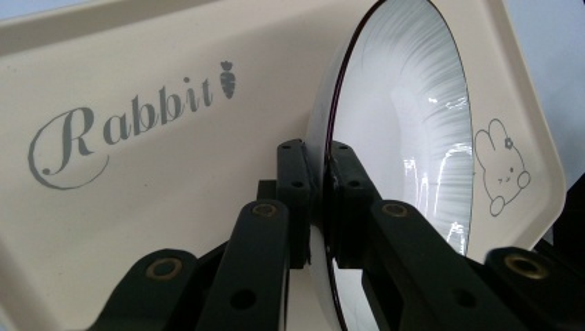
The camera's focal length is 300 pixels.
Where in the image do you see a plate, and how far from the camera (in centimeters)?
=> (406,138), 19.8cm
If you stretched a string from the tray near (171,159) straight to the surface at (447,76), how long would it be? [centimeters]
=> About 17.1cm.
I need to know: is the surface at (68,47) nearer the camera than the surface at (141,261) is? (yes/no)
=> No.
